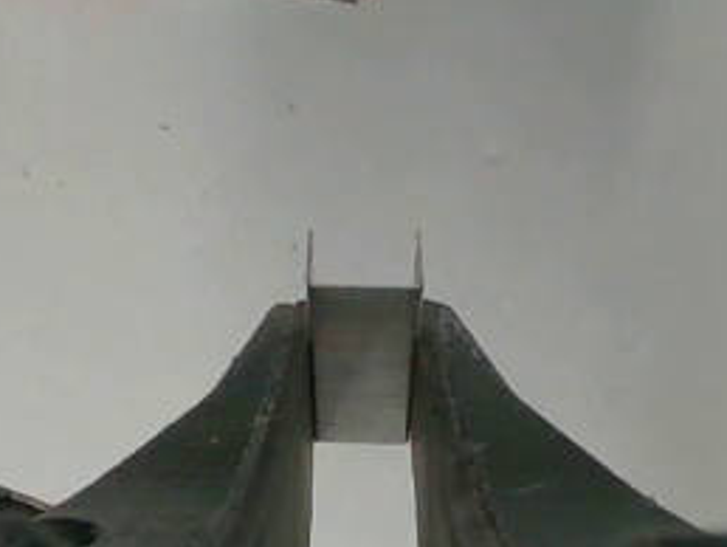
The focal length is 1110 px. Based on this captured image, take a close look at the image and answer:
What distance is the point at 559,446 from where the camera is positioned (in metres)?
0.094

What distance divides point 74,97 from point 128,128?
15 mm

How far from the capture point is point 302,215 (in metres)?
0.251

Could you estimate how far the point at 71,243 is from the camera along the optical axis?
0.277 m

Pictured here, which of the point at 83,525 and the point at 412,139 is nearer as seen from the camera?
the point at 83,525

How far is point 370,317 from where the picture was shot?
0.135 m

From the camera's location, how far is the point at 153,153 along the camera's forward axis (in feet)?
0.846

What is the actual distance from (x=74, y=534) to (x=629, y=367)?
18.2 centimetres

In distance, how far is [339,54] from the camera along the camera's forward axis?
0.760ft

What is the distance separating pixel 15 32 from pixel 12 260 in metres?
0.061

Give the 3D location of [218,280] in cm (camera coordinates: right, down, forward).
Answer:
(-3.5, 0.1, 26.6)

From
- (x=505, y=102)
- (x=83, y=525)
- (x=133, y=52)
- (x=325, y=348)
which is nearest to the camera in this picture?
(x=83, y=525)

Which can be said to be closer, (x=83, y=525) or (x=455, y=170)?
(x=83, y=525)

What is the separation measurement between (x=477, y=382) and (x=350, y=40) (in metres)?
0.133

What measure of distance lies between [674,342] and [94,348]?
0.481 feet

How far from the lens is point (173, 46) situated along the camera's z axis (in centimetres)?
24.4

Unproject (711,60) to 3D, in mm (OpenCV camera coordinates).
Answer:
(66, -40, 206)

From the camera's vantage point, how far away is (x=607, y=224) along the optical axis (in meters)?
0.226

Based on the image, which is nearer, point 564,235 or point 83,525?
point 83,525

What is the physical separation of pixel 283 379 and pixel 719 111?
5.16 inches

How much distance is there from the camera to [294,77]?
23.7 centimetres

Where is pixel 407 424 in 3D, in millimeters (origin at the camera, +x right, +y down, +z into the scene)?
(5, 18, 137)

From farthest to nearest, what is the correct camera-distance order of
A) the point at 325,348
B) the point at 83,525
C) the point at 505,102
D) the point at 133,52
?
the point at 133,52, the point at 505,102, the point at 325,348, the point at 83,525
